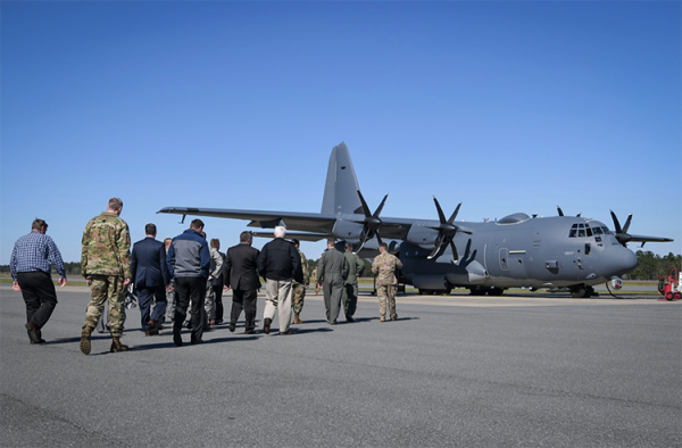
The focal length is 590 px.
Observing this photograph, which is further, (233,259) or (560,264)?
(560,264)

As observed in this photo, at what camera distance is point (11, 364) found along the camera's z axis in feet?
22.5

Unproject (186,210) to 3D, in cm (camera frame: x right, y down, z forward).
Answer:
(-654, -56, 2488)

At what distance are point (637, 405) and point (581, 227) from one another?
68.2 ft

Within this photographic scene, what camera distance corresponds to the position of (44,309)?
912 cm

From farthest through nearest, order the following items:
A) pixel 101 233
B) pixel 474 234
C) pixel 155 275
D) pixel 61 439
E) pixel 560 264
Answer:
1. pixel 474 234
2. pixel 560 264
3. pixel 155 275
4. pixel 101 233
5. pixel 61 439

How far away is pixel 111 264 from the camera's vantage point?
820cm

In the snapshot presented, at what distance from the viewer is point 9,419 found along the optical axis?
436 cm

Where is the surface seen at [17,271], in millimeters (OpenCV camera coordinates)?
(-5103, 744, 9242)

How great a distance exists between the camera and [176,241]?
31.1ft

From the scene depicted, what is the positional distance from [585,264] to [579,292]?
2935 mm

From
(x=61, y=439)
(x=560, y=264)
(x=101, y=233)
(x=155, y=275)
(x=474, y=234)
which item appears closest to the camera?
(x=61, y=439)

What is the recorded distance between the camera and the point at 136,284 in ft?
34.6

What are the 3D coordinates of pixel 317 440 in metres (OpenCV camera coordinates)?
(-0.15, 1.43, 3.87)

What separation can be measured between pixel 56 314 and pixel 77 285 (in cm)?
3685

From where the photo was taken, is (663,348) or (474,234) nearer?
(663,348)

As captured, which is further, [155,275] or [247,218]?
[247,218]

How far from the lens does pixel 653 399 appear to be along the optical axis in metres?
5.09

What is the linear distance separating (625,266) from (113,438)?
22927mm

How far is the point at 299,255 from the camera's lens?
1170 centimetres

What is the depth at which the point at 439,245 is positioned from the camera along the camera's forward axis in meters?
29.5

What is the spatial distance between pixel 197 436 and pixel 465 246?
85.4 feet

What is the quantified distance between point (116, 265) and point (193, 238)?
5.20 feet
